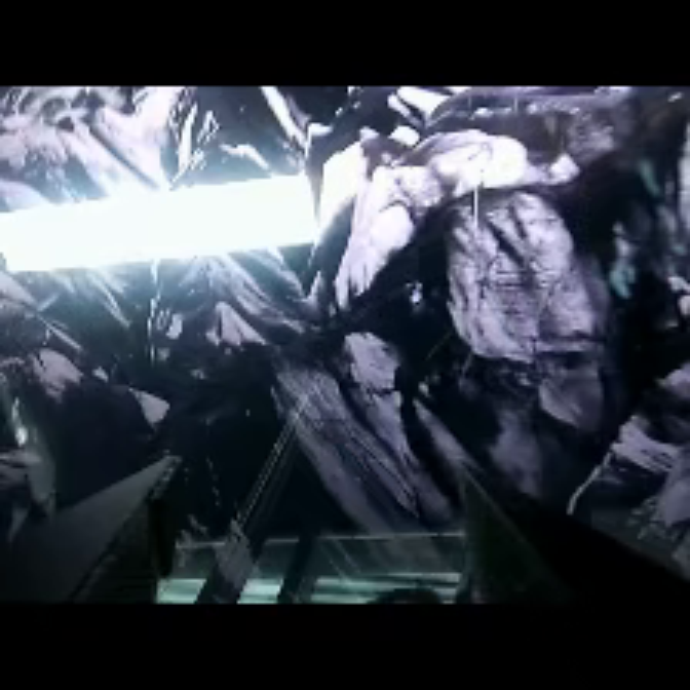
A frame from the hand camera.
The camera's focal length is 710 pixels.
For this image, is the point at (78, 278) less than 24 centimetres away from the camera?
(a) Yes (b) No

(b) No

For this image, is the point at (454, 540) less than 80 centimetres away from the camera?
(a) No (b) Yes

(b) Yes

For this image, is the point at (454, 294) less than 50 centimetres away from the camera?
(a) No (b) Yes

(b) Yes

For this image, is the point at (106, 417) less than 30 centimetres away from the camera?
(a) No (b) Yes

(a) No

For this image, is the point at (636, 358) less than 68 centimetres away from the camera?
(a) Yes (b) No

(a) Yes

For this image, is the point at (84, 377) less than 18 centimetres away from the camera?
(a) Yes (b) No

(b) No

